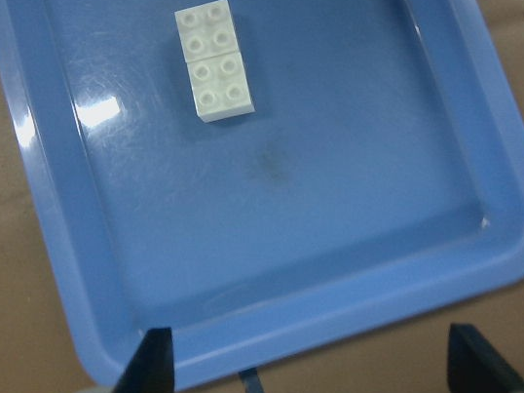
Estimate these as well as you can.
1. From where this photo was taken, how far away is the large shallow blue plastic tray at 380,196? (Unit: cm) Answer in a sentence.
The distance between the lens and the large shallow blue plastic tray at 380,196 is 26.7 cm.
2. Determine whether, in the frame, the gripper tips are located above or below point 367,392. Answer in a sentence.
In the frame, the gripper tips are above point 367,392.
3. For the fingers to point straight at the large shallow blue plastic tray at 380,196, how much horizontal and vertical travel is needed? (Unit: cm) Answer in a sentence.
Pointing the fingers straight at the large shallow blue plastic tray at 380,196 calls for a shift of 5.0 cm right and 3.4 cm up.
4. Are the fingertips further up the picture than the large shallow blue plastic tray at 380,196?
No.
